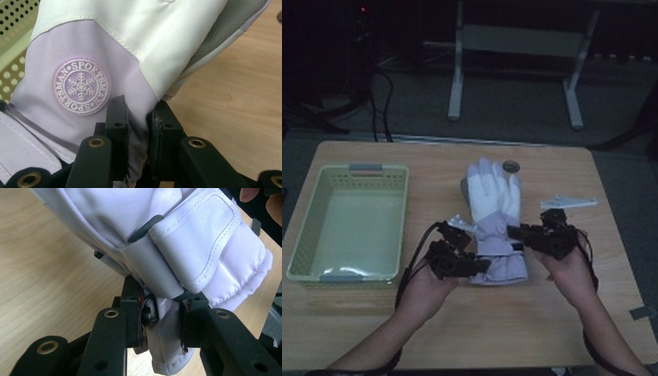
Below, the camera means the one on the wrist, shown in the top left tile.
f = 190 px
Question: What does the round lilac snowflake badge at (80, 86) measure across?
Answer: about 27mm

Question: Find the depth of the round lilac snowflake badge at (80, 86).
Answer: about 97mm

